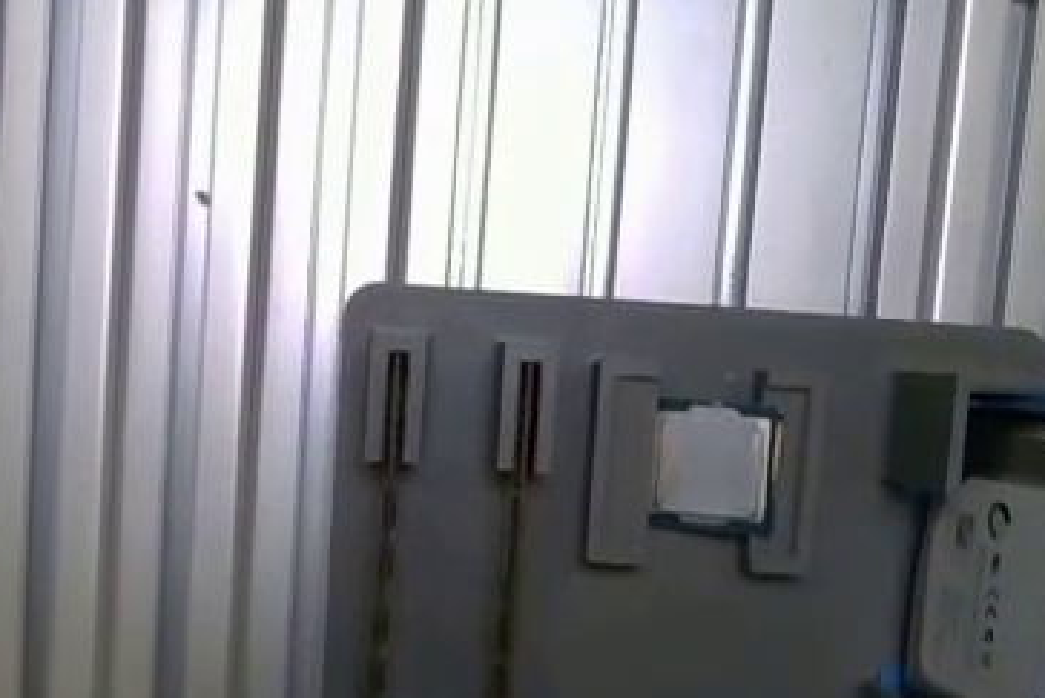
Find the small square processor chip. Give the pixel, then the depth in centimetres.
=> (710,469), 32.1 cm
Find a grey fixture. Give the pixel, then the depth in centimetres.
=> (796,685), 33.6 cm
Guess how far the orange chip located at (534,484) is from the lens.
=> I can't see the orange chip here.
